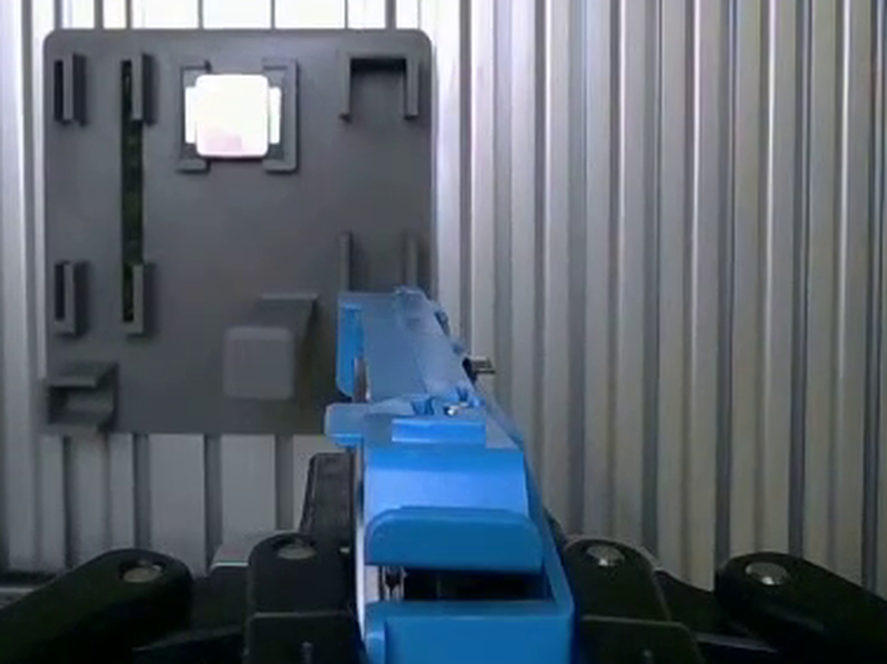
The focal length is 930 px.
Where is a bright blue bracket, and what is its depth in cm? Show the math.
Pixel: (447, 500)
Endpoints: (362, 529), (538, 500)
Apparent size = √((538 - 362)² + (529 - 500)²) = 178 px
Real size ≈ 2.2 cm
Distance = focal length · real size / apparent size = 930 · 2.2 / 178 = 11.5 cm
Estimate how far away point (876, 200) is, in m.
0.492
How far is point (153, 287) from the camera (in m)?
0.491
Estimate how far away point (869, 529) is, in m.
0.496
